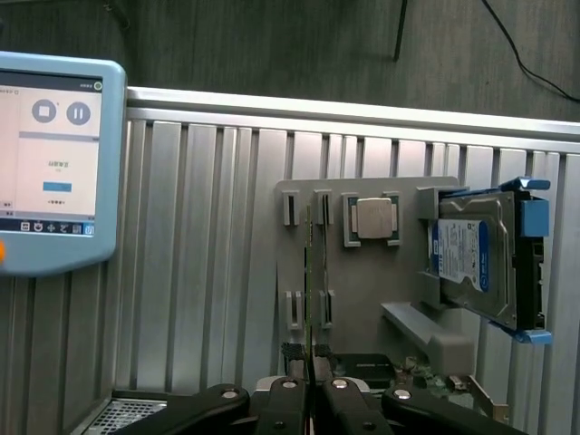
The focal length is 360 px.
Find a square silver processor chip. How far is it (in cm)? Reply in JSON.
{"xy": [373, 210], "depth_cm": 38.8}
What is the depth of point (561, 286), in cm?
41.1
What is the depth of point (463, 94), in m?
1.296
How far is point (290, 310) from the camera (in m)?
0.383
